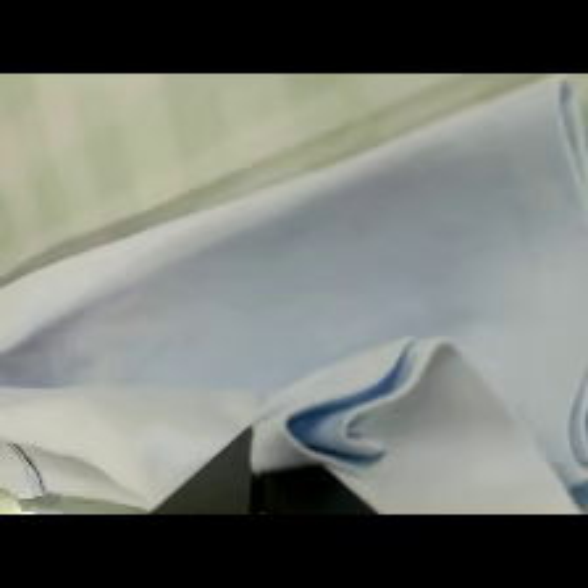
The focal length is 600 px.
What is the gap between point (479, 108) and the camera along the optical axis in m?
0.205

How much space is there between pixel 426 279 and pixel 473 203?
33 millimetres

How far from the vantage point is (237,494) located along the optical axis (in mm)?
140

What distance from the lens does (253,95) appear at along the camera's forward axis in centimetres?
26.8

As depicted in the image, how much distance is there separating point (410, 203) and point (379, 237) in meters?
0.018

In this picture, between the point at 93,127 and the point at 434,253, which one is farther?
the point at 93,127

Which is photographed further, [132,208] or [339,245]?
[132,208]

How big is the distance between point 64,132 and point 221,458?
0.927 feet

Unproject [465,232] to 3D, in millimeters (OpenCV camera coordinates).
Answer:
(77, -35, 221)

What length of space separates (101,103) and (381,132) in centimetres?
18.4

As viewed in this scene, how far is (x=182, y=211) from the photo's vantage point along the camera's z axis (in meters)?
0.316

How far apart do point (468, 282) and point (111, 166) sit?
0.716 ft

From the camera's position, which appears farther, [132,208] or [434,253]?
[132,208]

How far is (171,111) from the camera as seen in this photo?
0.305m

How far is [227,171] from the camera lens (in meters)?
0.289

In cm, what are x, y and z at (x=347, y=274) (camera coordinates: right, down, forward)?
(3.9, -2.2, 25.0)

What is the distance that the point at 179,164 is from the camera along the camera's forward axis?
0.310 meters

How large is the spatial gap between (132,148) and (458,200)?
0.189 meters

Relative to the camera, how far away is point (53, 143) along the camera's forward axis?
0.383 m

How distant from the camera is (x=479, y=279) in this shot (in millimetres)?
223

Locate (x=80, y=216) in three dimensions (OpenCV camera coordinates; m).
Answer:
(-0.111, -0.070, 0.381)
